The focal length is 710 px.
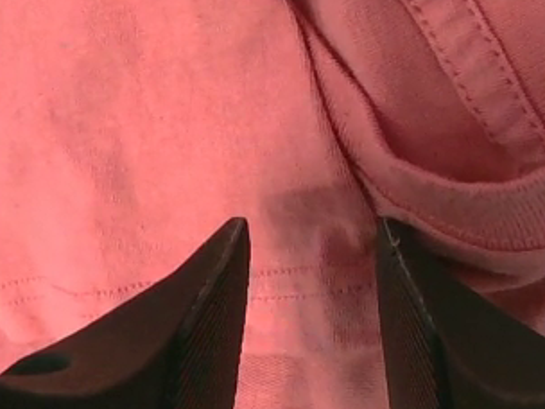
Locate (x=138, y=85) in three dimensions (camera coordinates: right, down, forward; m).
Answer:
(-0.030, -0.027, 0.162)

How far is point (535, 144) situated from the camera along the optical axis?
12.1 centimetres

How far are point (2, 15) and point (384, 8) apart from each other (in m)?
0.103

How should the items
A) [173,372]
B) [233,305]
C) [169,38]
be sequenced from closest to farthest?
[173,372] → [233,305] → [169,38]

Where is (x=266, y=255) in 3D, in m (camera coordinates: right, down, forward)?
(-0.001, 0.011, 0.163)

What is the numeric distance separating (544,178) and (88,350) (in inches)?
3.03

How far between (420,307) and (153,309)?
36mm

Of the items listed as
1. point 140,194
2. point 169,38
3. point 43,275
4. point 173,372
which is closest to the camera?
point 173,372

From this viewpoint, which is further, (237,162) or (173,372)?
(237,162)

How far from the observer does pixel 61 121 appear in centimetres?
17.9

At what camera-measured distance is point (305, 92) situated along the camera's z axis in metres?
0.135

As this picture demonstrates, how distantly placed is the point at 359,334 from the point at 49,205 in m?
0.091

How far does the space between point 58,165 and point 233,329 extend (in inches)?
3.38

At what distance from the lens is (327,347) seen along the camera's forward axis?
0.168 m

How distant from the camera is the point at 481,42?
0.117 meters

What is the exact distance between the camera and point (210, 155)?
0.159 metres

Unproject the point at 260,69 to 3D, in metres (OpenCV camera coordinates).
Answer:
(-0.002, -0.027, 0.139)

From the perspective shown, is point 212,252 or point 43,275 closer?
point 212,252

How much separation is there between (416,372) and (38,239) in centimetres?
14.2

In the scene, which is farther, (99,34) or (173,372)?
(99,34)

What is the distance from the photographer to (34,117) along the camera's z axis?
7.24 inches

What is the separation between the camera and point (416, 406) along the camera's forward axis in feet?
0.296

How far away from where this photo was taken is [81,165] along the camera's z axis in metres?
0.182
